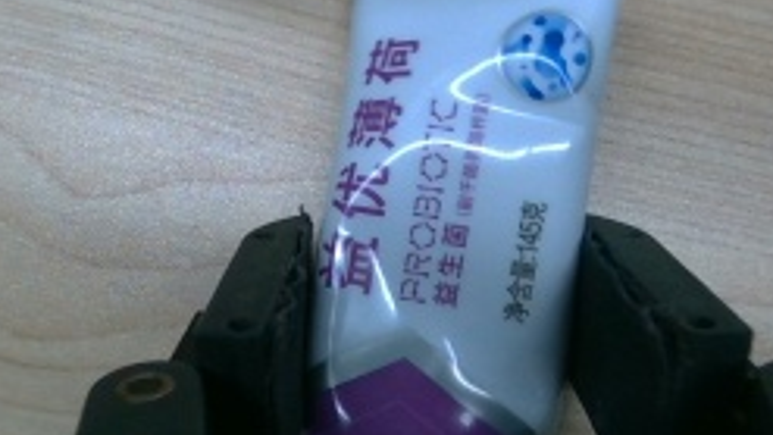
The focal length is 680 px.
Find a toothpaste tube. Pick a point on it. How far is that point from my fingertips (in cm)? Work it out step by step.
Where the fingertips would meet: pixel (437, 264), depth ≈ 11.2 cm
Toothpaste tube: pixel (483, 17), depth ≈ 8.3 cm
Ahead = object depth − fingertip depth = 8.3 − 11.2 = -2.9 cm
Right of the fingertips ≈ 0.3 cm
Down from the fingertips ≈ -3.2 cm
Total distance = √(ahead² + right² + down²) = √((-2.9)² + 0.3² + (-3.2)²) = 4.3 cm
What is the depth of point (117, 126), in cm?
11.6
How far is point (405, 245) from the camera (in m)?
0.082
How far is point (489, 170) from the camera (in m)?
0.081
